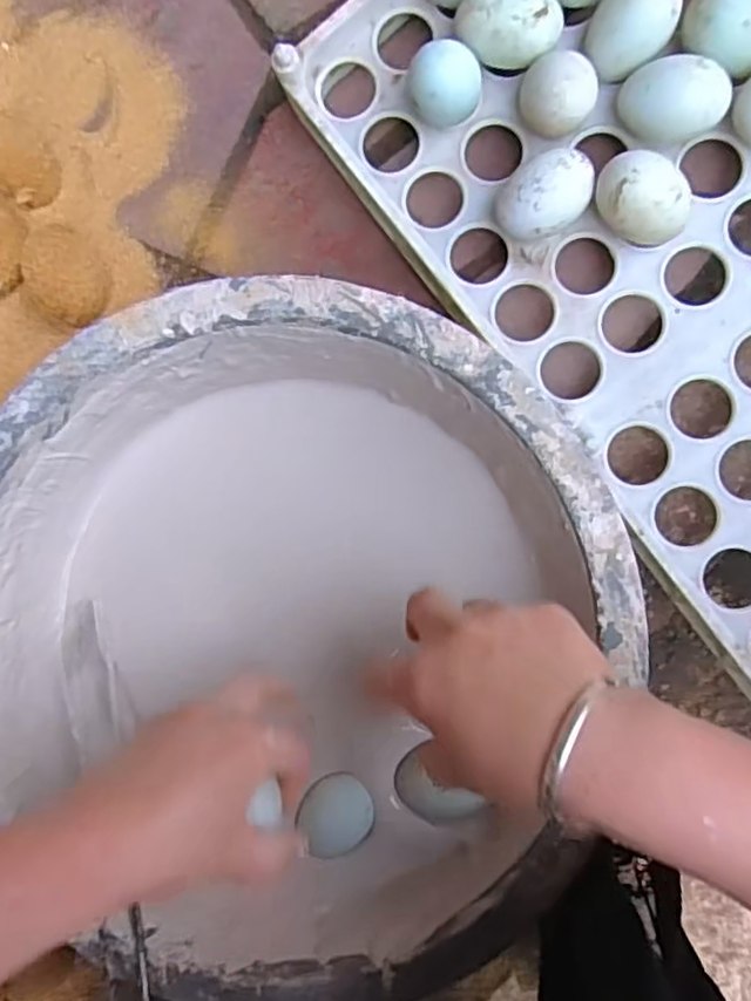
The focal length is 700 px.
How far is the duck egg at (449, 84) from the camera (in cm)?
42.0
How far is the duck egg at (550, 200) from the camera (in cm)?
41.4
